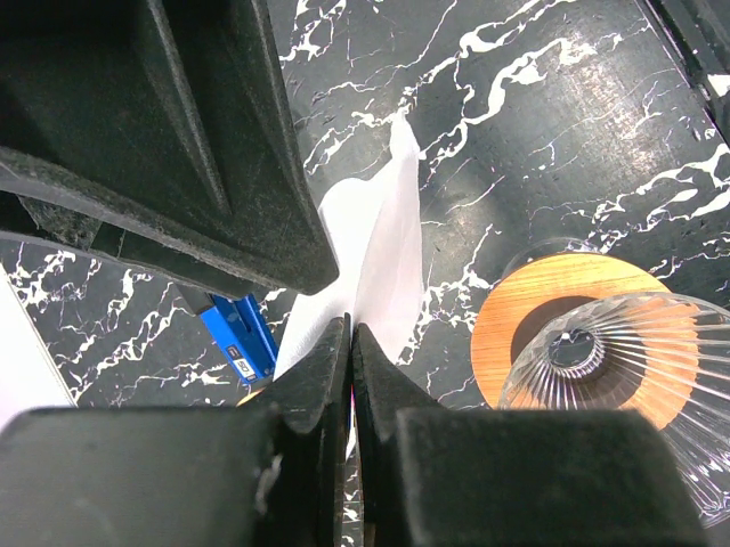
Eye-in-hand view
Query: What's the z-distance of point (567, 310) from the camera?
Result: 0.212 m
Query: Guess how far point (38, 195) is from the lens.
Result: 0.081 m
Query: What's the depth to point (643, 329)?
Result: 0.187 m
Query: what depth is point (427, 62) at
Result: 0.355 m
